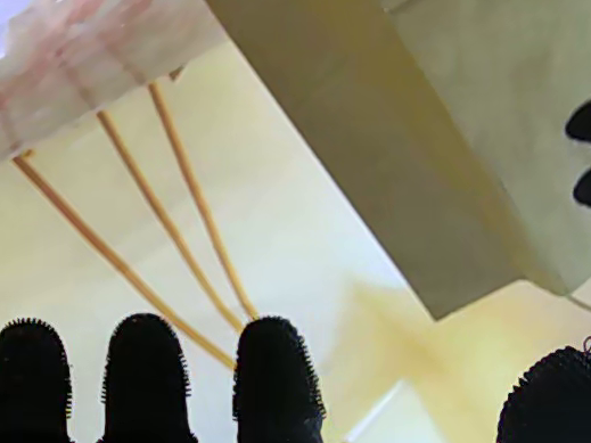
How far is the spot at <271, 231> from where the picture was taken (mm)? 713
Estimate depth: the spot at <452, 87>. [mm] 332
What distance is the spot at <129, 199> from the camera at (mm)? 631
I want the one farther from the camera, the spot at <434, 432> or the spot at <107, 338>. spot at <434, 432>
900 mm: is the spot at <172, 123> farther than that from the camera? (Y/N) N
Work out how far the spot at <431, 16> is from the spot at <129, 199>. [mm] 384
